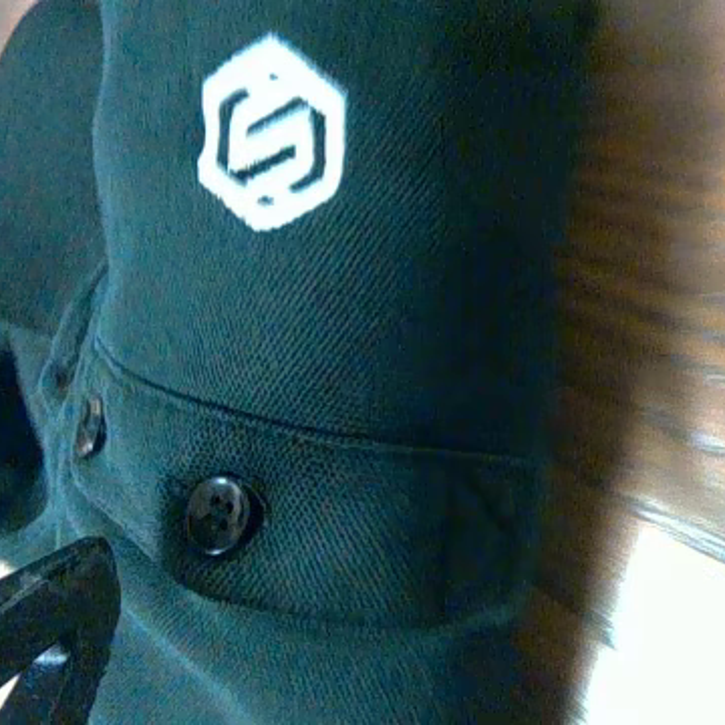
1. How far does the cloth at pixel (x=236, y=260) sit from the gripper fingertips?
About 0.061 metres.
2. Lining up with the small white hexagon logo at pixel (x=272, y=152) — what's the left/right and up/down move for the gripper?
0.026 metres to the left / 0.058 metres up.
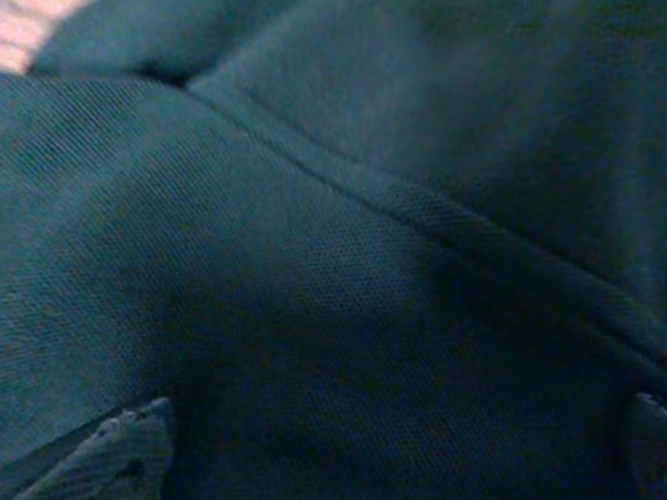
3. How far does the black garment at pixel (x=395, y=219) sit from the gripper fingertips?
About 0.045 metres.
